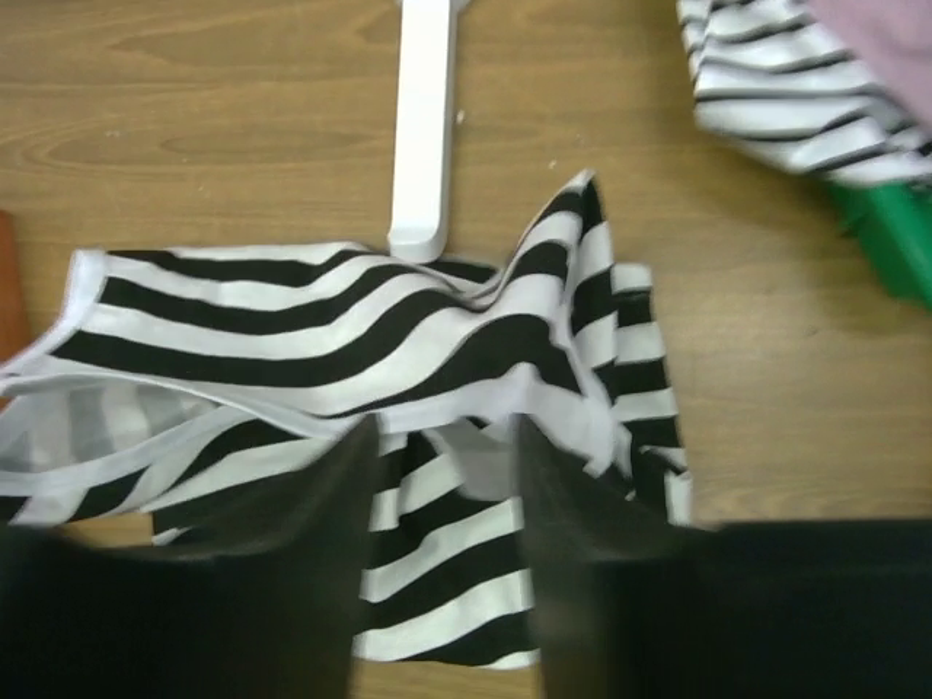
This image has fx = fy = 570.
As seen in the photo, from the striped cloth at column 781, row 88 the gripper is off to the left.
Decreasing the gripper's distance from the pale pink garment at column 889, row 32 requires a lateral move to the right.
